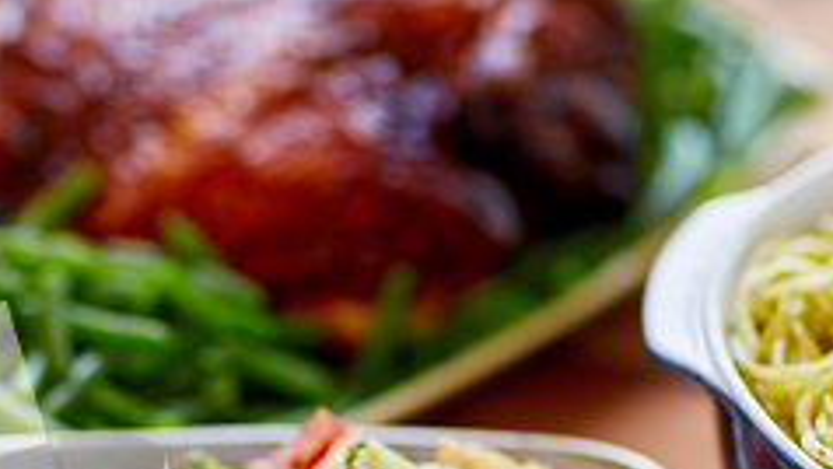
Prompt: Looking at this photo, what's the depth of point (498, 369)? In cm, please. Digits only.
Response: 67.3

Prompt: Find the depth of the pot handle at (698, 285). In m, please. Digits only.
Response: 0.536

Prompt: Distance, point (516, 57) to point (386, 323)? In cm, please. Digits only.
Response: 11.5

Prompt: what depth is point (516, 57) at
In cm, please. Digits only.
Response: 71.9

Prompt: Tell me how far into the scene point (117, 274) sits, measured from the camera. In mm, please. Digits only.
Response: 658

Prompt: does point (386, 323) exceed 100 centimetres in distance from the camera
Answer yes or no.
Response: No.

